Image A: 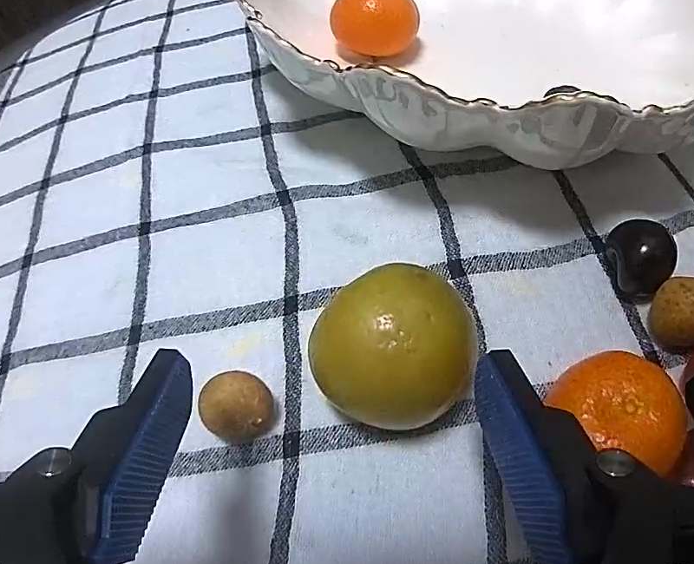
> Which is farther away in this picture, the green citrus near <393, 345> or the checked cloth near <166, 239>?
checked cloth
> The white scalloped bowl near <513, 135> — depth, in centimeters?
16.9
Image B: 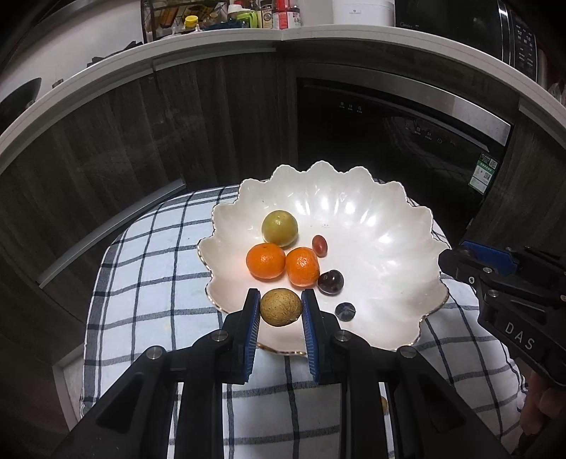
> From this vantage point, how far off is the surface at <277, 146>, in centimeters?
71.0
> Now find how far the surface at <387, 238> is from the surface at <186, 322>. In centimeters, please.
28.7
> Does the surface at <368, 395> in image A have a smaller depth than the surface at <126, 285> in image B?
Yes.
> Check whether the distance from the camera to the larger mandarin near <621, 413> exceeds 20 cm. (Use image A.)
No.
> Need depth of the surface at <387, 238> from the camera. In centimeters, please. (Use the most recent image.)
28.2
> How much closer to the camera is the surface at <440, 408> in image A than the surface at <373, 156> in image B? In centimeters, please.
37.3
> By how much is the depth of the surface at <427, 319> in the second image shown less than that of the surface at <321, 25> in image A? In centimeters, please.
6.1
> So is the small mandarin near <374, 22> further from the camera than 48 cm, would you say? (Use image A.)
No.
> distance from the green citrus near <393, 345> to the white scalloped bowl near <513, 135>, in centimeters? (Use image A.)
8.5
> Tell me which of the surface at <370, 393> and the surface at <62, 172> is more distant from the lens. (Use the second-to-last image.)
surface at <62, 172>
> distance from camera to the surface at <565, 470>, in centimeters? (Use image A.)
8.0
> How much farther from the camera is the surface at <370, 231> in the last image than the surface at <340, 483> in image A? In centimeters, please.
14.5
